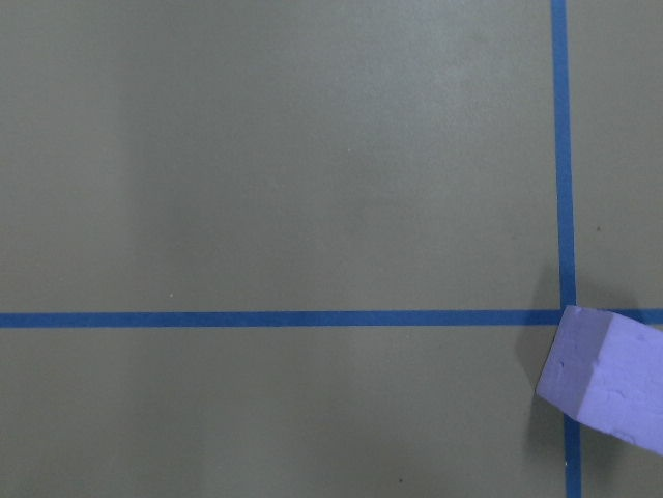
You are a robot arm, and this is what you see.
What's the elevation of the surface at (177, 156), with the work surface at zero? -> Approx. 0.000 m
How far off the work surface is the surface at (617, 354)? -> Approx. 0.059 m
